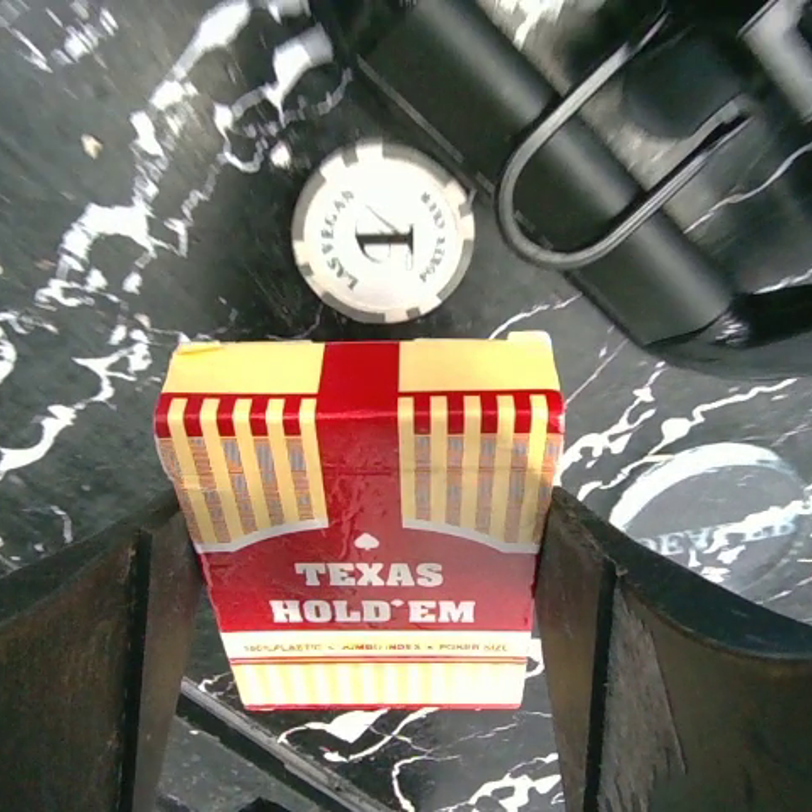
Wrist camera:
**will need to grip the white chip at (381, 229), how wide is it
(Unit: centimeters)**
4cm.

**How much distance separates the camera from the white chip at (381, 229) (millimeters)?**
160mm.

